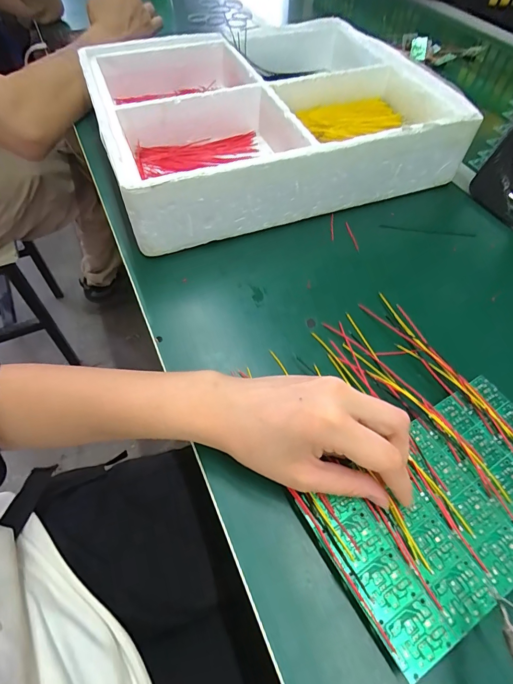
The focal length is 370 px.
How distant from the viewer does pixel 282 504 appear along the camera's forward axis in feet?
0.792

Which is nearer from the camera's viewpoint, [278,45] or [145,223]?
[145,223]

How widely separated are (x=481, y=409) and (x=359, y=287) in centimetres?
14.5

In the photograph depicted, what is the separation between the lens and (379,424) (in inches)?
8.53

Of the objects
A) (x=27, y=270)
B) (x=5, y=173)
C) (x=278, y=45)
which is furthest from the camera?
(x=27, y=270)

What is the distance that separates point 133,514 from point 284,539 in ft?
0.537

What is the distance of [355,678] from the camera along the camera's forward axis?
0.648ft

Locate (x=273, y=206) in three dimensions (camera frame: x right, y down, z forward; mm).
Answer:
(17, -136, 374)

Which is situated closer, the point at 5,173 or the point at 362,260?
the point at 362,260

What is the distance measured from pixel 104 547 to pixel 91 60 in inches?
22.59

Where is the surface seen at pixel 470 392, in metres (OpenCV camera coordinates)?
(0.157, 0.037, 0.274)

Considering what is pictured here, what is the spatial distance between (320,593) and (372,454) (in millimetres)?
92

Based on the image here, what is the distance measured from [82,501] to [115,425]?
13.3cm

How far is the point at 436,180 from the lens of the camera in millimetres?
433

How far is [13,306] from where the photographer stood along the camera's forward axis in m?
1.082

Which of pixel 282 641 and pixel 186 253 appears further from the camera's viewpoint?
pixel 186 253

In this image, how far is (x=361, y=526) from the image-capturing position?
22.7cm

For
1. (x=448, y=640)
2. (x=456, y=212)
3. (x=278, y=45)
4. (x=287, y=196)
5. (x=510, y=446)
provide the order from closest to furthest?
(x=448, y=640)
(x=510, y=446)
(x=287, y=196)
(x=456, y=212)
(x=278, y=45)

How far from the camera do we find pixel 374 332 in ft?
1.074

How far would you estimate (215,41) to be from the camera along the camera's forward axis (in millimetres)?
501

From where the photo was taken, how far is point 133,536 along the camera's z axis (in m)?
0.325

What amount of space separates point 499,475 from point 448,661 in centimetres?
11.6

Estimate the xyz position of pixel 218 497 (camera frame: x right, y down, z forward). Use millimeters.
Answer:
(-25, 101, 244)
